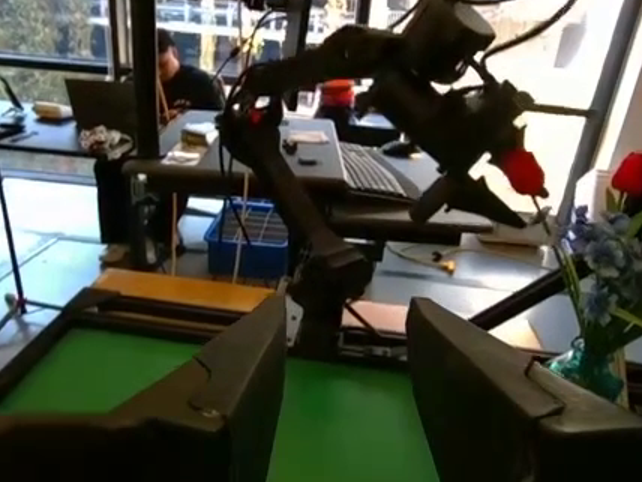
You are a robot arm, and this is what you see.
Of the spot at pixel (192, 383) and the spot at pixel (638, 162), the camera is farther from the spot at pixel (638, 162).
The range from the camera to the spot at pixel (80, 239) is 108.6 inches.
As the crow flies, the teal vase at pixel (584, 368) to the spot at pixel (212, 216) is 96.5 inches.
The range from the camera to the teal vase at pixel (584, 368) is 21.8 inches.
